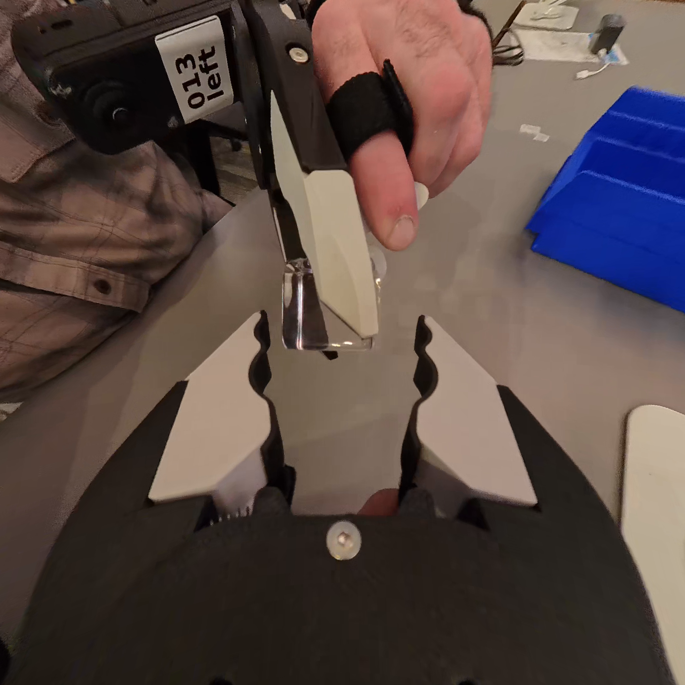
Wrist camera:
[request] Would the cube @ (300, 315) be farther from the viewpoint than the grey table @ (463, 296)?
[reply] no
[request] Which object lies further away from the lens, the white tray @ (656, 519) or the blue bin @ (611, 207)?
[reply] the blue bin
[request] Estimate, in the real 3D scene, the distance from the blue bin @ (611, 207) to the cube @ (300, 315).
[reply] 32.6 centimeters
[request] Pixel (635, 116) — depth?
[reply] 35.4 centimeters
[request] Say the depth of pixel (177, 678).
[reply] 3.6 centimeters
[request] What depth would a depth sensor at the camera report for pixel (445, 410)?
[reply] 8.0 centimeters
